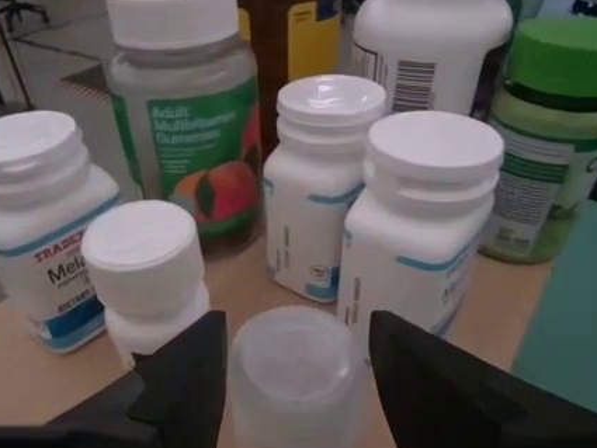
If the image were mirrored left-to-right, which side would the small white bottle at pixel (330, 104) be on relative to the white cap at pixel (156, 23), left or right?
left

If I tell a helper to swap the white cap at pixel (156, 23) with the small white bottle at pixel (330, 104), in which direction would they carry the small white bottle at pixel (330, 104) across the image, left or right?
left

